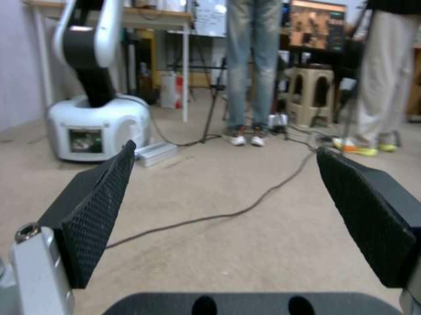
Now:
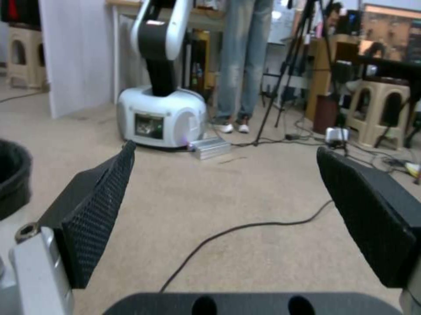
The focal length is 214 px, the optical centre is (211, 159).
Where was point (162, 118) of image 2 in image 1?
[99, 130]
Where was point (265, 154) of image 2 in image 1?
[212, 150]
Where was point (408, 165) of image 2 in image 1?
[334, 140]
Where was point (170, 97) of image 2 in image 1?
[107, 106]
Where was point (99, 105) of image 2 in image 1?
[29, 121]
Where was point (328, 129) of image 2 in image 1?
[270, 116]
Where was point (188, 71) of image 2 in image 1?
[133, 72]
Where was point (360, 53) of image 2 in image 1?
[291, 43]
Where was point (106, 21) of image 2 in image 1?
[26, 26]
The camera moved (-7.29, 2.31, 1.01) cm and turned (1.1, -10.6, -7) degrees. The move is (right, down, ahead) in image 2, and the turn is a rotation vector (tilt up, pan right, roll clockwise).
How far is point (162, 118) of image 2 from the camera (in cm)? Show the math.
Match in image 1: (99, 130)
Lens distortion: small, but non-square pixels can throw off triangulation
Depth by eye ≈ 111.3 cm
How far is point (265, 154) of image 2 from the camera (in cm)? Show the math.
Match in image 1: (212, 150)
Lens distortion: small
Corrected for the turn = (212, 150) rotated by (-1.1, 10.6, 7) degrees = (253, 157)
Shift in x = 253 - 265 = -12 px
Pixels from centre = 253 - 211 = 42 px
Depth = (focal length · move right - pixels from centre · move ahead) / shift = (214 · (-7.29) - 42 · 1.01) / (-12) = (-1560.06 - 42.42) / (-12) = -1602.48 / (-12) = 133.5 cm
